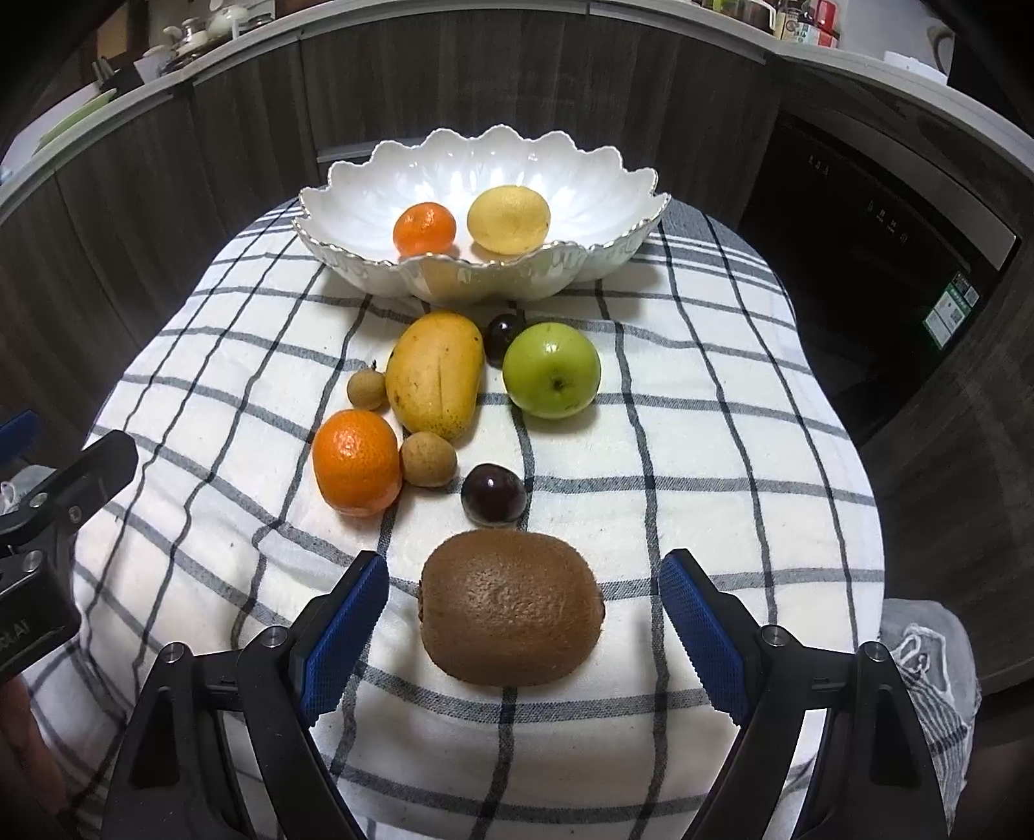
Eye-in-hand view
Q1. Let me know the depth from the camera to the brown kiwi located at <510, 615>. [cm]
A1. 10.9 cm

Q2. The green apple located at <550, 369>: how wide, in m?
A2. 0.047 m

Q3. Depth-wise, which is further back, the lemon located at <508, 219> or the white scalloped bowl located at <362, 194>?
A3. the white scalloped bowl

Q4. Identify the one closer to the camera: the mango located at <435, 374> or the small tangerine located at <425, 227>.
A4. the mango

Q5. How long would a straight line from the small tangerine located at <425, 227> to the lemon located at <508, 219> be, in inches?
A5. 2.3 in

